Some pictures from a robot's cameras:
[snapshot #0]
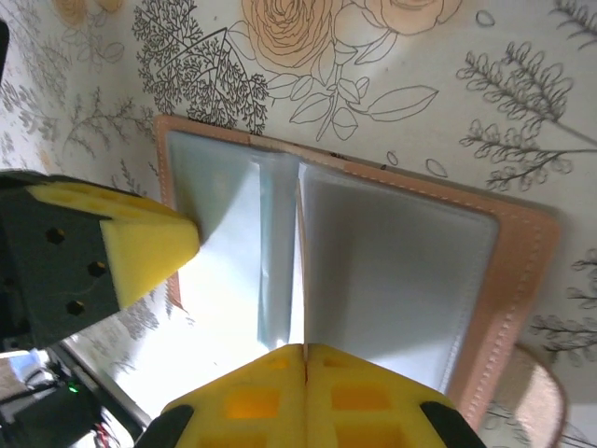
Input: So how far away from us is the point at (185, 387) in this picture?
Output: Approximately 252 mm
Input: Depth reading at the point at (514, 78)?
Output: Approximately 84 mm
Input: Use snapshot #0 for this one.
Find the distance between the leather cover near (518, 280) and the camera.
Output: Approximately 92 mm
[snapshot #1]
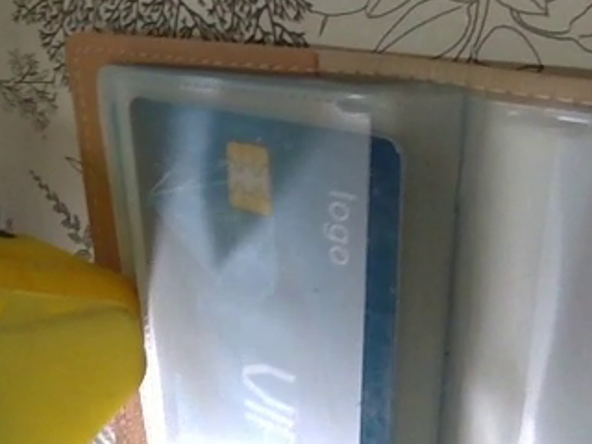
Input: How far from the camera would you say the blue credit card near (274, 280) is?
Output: Approximately 119 mm
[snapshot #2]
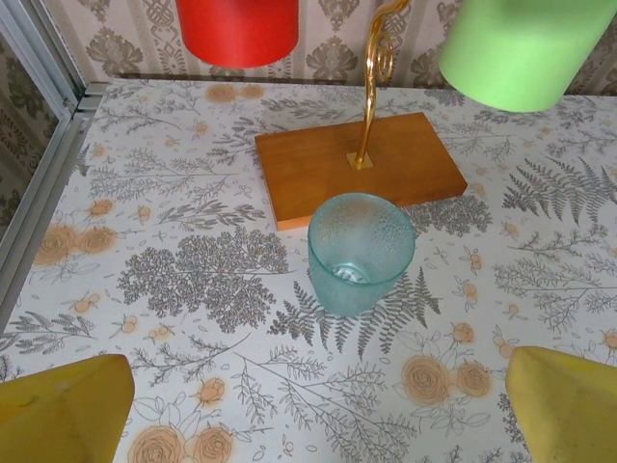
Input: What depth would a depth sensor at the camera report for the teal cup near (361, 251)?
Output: Approximately 335 mm
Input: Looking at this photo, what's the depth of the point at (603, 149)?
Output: Approximately 474 mm
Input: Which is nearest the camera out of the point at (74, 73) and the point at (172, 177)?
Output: The point at (172, 177)
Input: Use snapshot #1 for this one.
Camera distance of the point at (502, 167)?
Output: Approximately 98 mm
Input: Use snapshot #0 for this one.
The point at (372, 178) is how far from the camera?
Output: Approximately 109 mm
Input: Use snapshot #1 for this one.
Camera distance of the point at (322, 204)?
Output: Approximately 108 mm
